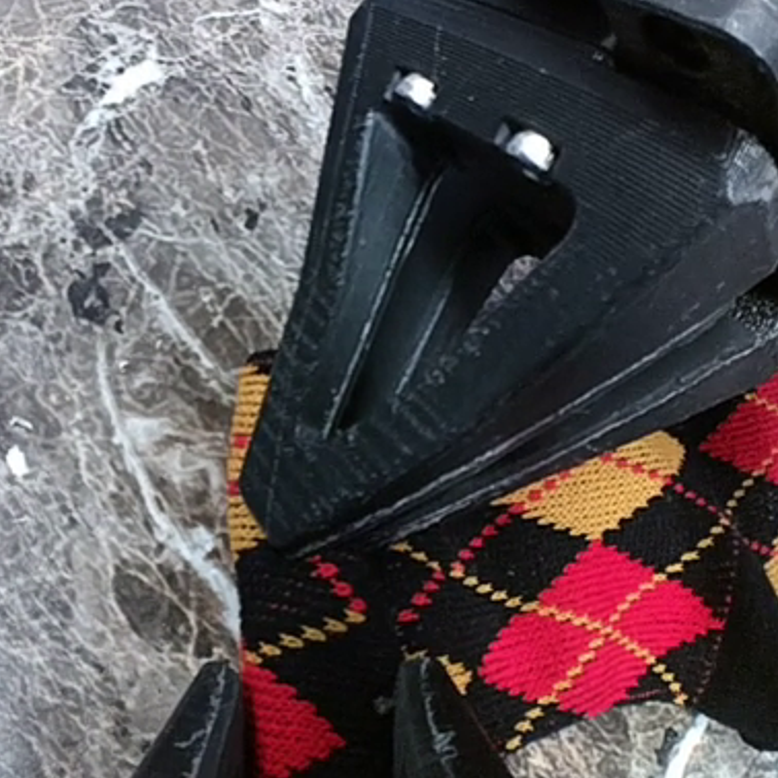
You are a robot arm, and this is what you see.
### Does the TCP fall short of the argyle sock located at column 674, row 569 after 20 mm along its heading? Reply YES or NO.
YES.

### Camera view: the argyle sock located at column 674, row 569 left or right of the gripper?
Right, judging by the image.

